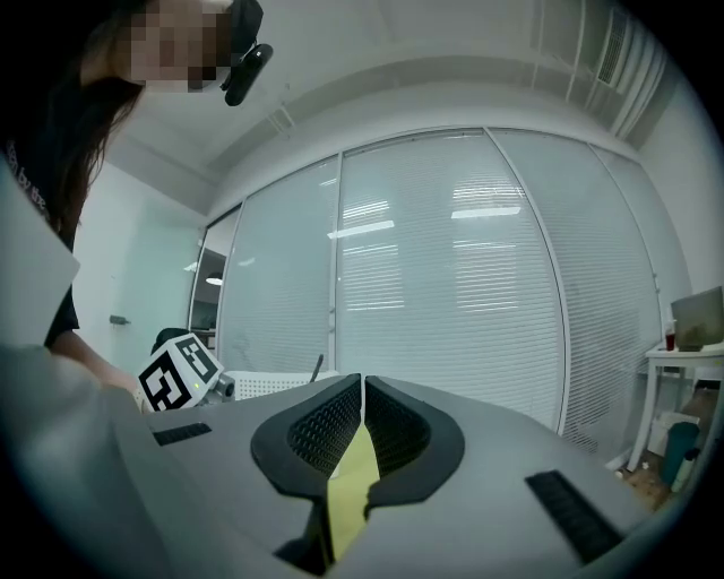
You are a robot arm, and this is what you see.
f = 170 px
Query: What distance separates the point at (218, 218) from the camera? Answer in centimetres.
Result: Around 153.2cm.
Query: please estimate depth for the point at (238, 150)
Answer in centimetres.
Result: Around 162.4cm.
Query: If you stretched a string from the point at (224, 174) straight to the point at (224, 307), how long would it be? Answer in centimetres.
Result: Around 212.8cm.
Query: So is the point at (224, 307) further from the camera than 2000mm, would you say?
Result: Nope.
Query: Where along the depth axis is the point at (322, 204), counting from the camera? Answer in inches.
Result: Around 40.5in.
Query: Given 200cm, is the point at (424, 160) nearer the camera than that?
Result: Yep.
